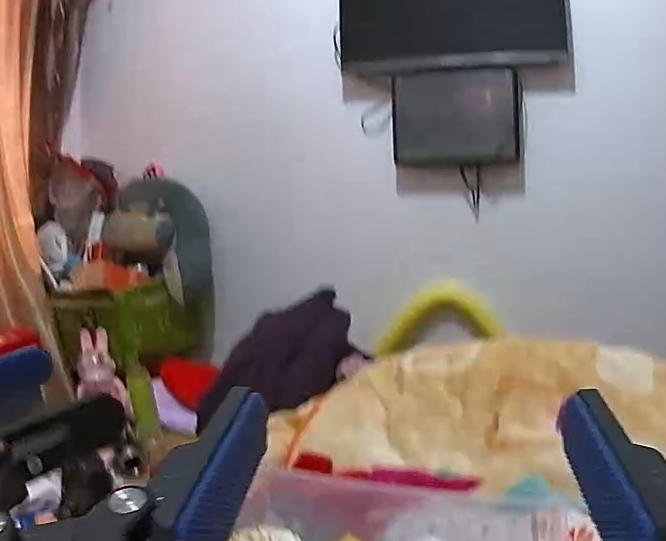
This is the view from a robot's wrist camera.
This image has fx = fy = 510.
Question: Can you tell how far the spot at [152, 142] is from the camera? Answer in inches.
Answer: Looking through the camera, the spot at [152, 142] is about 78.5in away.

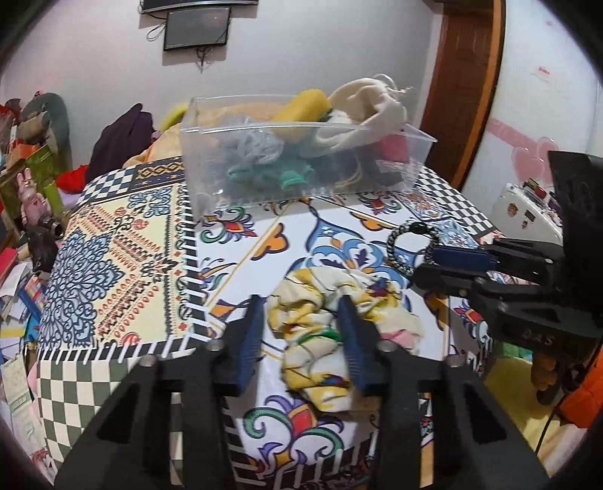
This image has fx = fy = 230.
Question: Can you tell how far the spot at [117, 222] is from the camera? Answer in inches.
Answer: Looking through the camera, the spot at [117, 222] is about 6.4in away.

